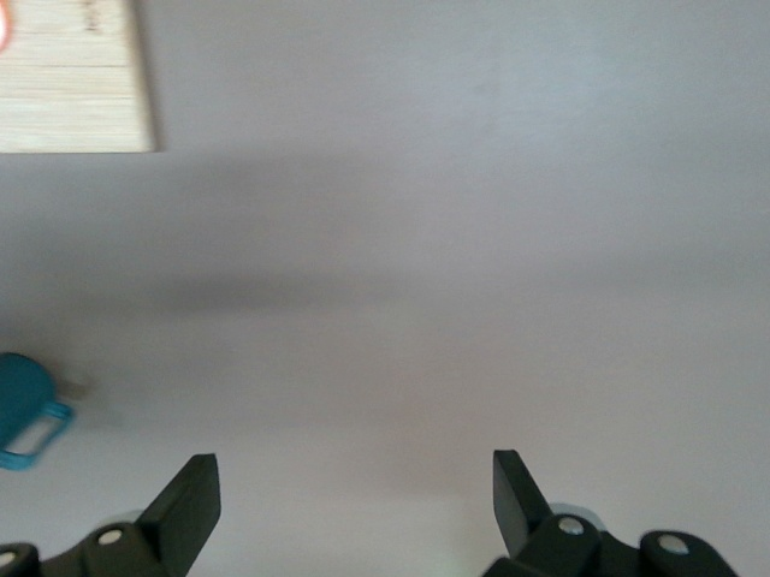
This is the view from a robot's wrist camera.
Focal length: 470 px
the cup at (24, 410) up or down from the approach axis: down
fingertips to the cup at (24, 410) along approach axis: 237 mm
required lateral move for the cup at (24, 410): left
